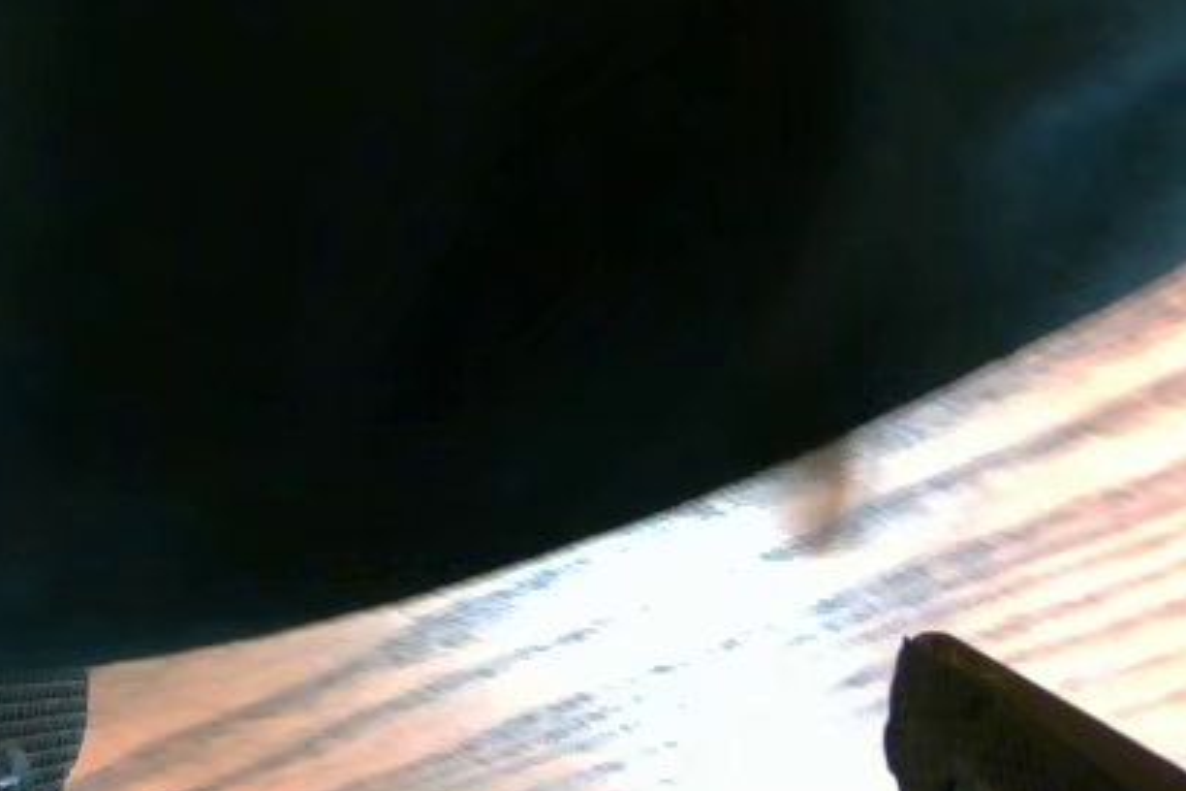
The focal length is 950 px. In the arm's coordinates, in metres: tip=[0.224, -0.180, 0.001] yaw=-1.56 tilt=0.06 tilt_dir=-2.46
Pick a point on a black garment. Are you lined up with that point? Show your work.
Black garment: at (254, 202)
Where the gripper would land: (483, 584)
Error right in the picture ≈ -0.022 m
Error up in the picture ≈ 0.044 m
Picture right, in the arm's axes = (cos(yaw), sin(yaw)) = (cos(-1.56), sin(-1.56)) = (0.011, -1.000)
Picture up, in the arm's axes = (-sin(yaw), cos(yaw)) = (1.000, 0.011)
Move = error right × picture right + error up × picture up = -0.022 × (0.011, -1.000) + 0.044 × (1.000, 0.011) = (0.044, 0.022) m
New position = tip + move = (0.224, -0.180) + (0.044, 0.022) = (0.268, -0.158) m
Length of the move = √(0.044² + 0.022²) = 0.049 m
Lined up (within 0.02 m)? 0.049 ≥ 0.02, so no
